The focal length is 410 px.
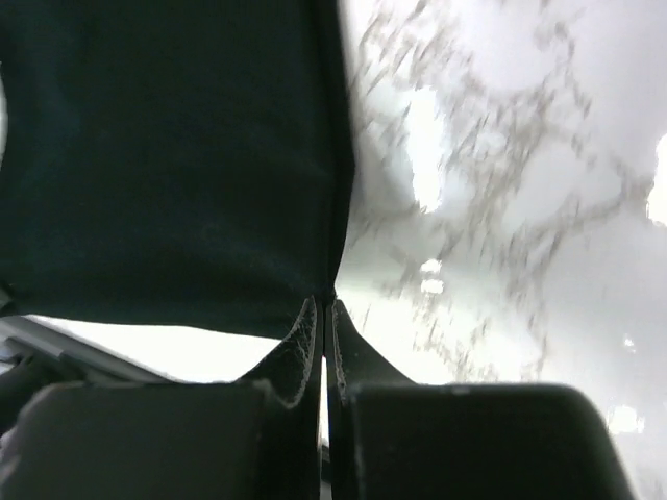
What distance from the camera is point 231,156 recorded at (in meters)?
0.185

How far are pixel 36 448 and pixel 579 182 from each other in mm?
142

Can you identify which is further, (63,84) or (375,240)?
(63,84)

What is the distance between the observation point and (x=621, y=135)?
0.116 m

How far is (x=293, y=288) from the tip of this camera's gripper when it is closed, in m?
0.040

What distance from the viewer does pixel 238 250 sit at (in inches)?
7.69

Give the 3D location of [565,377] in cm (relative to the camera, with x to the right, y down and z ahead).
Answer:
(8.7, 4.7, 15.0)

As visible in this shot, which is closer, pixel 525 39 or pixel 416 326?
pixel 525 39

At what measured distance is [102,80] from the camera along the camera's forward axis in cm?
20.6

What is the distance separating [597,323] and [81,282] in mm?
268

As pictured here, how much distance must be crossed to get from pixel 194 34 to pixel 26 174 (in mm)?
161

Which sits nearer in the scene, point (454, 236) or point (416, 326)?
point (454, 236)

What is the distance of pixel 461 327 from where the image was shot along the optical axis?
167mm

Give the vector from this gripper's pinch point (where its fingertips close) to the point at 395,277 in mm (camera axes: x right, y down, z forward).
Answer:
(29, -9, 26)

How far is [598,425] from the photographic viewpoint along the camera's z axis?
0.104ft

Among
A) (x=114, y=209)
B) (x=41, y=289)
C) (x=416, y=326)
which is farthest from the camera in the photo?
(x=41, y=289)

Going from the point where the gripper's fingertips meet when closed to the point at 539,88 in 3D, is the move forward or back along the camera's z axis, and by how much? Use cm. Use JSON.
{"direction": "back", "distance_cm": 2.6}

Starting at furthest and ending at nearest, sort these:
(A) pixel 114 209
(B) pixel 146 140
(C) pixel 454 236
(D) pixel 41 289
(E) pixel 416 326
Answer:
(D) pixel 41 289 → (A) pixel 114 209 → (B) pixel 146 140 → (E) pixel 416 326 → (C) pixel 454 236

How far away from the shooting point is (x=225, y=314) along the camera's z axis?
0.211 m

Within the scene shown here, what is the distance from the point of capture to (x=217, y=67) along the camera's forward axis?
6.82 inches

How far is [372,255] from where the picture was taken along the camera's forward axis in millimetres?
178

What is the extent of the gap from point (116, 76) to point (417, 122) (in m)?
0.154

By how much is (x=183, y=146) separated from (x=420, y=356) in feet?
0.489

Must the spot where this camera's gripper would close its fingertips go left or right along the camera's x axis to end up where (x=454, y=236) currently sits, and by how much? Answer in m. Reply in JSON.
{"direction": "right", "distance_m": 0.049}

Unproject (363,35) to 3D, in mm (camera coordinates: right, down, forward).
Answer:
(11, -78, 146)

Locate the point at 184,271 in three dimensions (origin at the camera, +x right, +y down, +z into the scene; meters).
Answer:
(-0.077, 0.011, 0.215)
